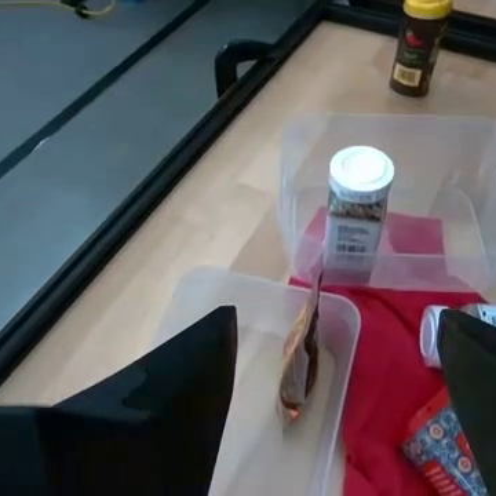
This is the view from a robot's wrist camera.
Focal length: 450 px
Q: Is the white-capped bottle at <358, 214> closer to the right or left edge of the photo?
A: Right.
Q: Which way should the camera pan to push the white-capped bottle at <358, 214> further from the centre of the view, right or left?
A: Left.
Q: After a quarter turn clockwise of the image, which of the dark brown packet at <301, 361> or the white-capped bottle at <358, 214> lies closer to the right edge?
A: The white-capped bottle.
